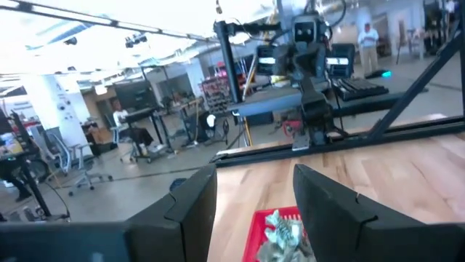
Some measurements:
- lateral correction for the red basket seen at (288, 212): Right.
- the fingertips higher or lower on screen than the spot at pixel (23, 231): Higher.
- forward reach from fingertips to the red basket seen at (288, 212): 8.2 in.
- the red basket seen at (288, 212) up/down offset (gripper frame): Down 7.4 in.
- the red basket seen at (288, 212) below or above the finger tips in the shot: Below.
